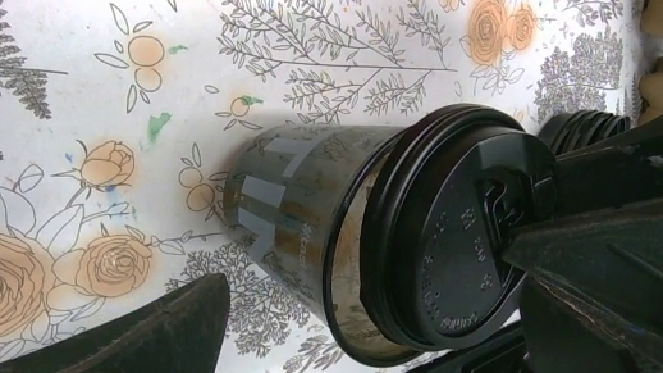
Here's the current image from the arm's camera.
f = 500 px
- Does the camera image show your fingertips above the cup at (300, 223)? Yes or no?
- No.
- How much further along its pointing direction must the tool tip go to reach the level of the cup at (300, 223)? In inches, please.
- Approximately 0.9 in.
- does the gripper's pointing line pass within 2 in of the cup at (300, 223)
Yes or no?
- Yes.
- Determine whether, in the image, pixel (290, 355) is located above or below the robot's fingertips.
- Below.
